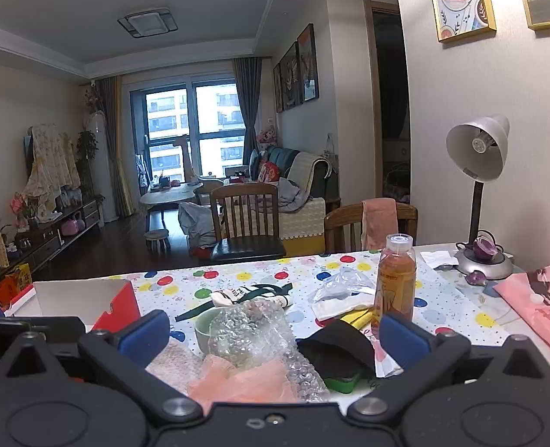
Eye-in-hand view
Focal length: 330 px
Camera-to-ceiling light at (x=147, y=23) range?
~2.9 metres

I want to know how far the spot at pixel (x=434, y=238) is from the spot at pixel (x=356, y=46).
~1.7 metres

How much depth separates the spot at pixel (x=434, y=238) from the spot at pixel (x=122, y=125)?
~3.4 metres

